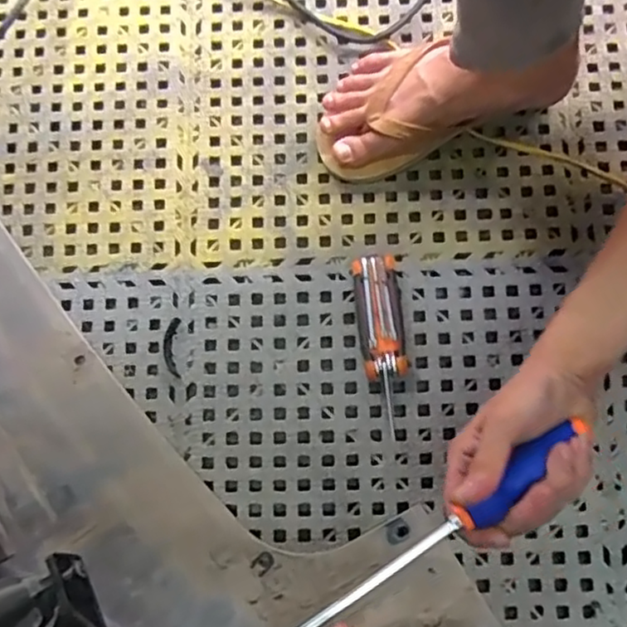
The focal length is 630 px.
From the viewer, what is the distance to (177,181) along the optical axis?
0.652 m

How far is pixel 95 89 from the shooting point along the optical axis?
68.5cm

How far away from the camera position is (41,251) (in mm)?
650

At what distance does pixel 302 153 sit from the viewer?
0.653 metres

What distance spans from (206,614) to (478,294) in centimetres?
38.1

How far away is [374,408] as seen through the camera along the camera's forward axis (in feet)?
1.931

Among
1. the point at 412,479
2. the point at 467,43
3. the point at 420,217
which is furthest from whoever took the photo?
the point at 420,217

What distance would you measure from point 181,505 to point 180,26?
1.631 ft

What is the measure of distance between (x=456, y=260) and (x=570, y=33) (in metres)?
0.214

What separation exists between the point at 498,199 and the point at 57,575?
495 mm

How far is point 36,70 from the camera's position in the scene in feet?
2.284

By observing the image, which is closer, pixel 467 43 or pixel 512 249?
pixel 467 43

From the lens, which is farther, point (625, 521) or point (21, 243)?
point (21, 243)

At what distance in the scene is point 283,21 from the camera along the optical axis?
26.78 inches

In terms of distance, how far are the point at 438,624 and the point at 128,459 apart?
12.46 inches

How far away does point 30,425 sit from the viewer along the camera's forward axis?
0.608m

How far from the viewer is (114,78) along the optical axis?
2.253ft

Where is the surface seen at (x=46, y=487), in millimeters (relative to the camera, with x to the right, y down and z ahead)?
(-246, 161, 592)

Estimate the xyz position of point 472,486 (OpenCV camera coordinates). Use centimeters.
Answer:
(10.3, 11.2, 40.1)

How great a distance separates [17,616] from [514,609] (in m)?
0.392

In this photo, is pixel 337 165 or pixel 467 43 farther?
pixel 337 165

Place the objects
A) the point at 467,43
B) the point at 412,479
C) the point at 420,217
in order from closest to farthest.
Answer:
1. the point at 467,43
2. the point at 412,479
3. the point at 420,217

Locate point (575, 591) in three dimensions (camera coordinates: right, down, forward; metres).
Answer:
(0.230, 0.244, 0.536)
